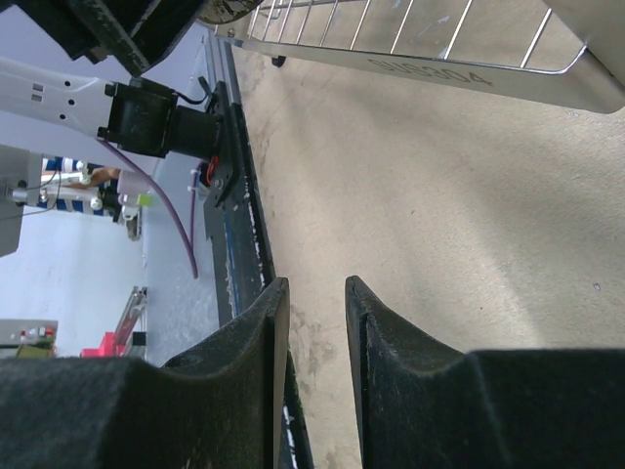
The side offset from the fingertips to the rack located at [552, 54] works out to 0.106 m to the right.
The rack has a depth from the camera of 0.170 m.
